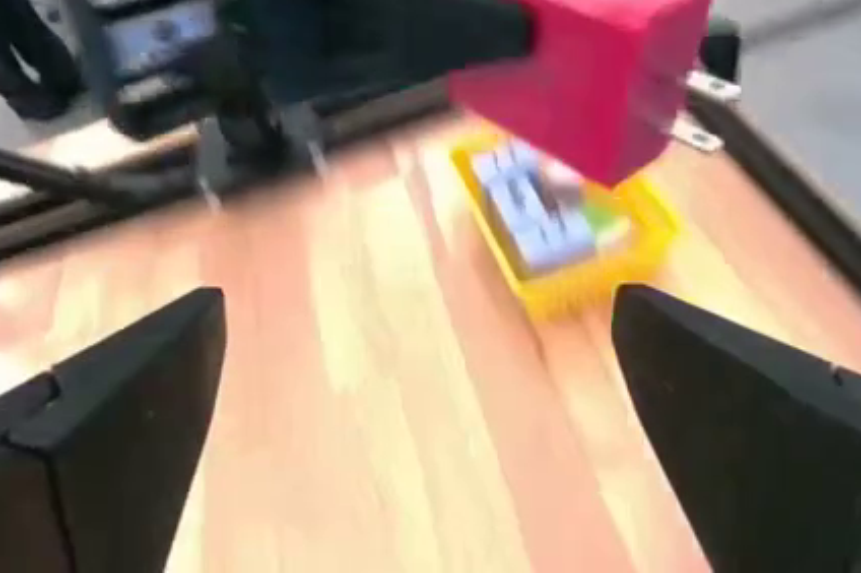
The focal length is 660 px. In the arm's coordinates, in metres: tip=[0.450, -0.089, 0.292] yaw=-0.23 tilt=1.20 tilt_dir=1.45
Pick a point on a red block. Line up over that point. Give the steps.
Red block: pixel (581, 45)
Where the gripper would land: below the image
Gap right in the image: about 0.039 m
Gap up in the image: about 0.060 m
Image right, in the arm's axes = (cos(yaw), sin(yaw)) = (cos(-0.23), sin(-0.23)) = (0.974, -0.228)
Image up, in the arm's axes = (-sin(yaw), cos(yaw)) = (0.228, 0.974)
Move = gap right * image right + gap up * image up = 0.039 * (0.974, -0.228) + 0.060 * (0.228, 0.974) = (0.052, 0.050) m
New position = tip + move = (0.450, -0.089) + (0.052, 0.050) = (0.502, -0.039) m
Length of the move = sqrt(0.052^2 + 0.050^2) = 0.072 m
Lined up before the move (within 0.02 m)? 0.072 >= 0.02, so no
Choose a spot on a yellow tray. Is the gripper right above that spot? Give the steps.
Yellow tray: pixel (561, 228)
Where the gripper would land: below the image
Gap right in the image: about 0.056 m
Gap up in the image: about 0.235 m
Image right, in the arm's axes = (cos(yaw), sin(yaw)) = (cos(-0.23), sin(-0.23)) = (0.974, -0.228)
Image up, in the arm's axes = (-sin(yaw), cos(yaw)) = (0.228, 0.974)
Move = gap right * image right + gap up * image up = 0.056 * (0.974, -0.228) + 0.235 * (0.228, 0.974) = (0.108, 0.216) m
New position = tip + move = (0.450, -0.089) + (0.108, 0.216) = (0.558, 0.127) m
Length of the move = sqrt(0.108^2 + 0.216^2) = 0.241 m
Lined up (within 0.02 m)? 0.241 >= 0.02, so no
